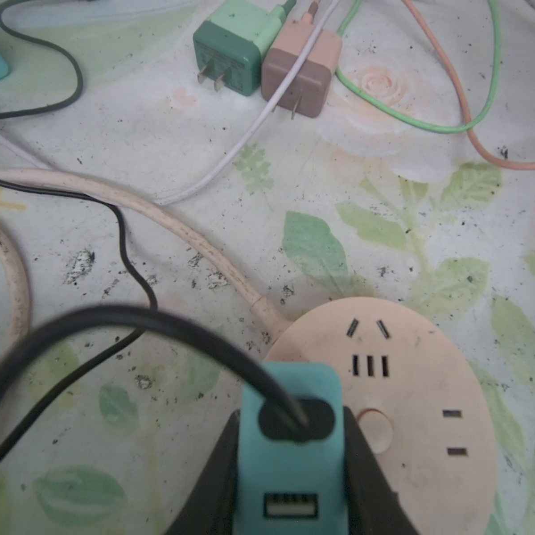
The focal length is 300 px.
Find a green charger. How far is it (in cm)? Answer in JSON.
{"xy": [234, 36], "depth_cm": 18.0}
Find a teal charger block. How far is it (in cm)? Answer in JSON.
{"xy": [290, 487], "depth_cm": 7.0}
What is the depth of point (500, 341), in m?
0.164
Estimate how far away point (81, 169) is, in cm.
17.2
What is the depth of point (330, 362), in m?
0.124
